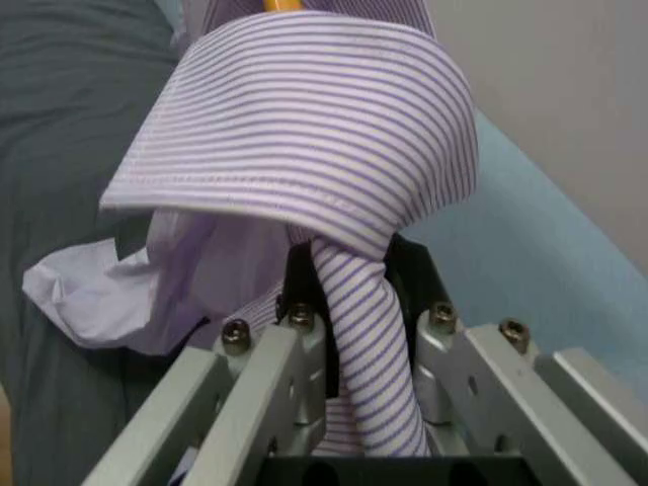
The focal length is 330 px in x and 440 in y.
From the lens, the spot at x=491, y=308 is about 0.534 metres away.
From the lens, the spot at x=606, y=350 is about 0.452 metres away.
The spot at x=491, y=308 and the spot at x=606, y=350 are 0.148 metres apart.
